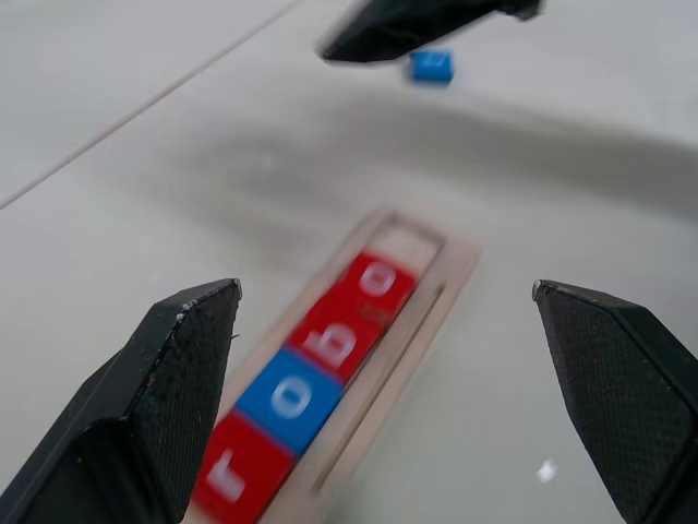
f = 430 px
What depth does the camera see the loose blue block at (433, 66) at? ~0.305 m
Determine the distance from the loose blue block at (433, 66) to the surface at (393, 217). ~0.143 m
Which one is deeper in the image, the surface at (393, 217) or the surface at (429, 362)? The surface at (393, 217)
